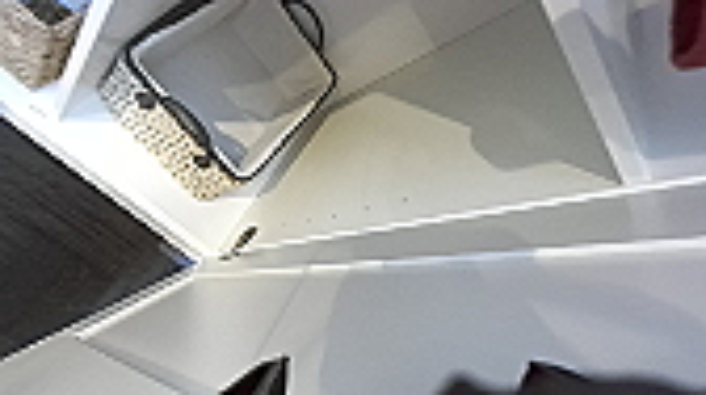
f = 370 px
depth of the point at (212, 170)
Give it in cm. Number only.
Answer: 65.9
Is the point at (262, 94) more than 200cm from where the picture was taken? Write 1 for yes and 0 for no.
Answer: 0
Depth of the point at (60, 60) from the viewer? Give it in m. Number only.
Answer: 0.564
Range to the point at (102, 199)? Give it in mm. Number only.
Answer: 719
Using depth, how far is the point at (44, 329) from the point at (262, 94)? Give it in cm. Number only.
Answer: 61.0
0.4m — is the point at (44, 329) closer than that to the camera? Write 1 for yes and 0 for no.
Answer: 0
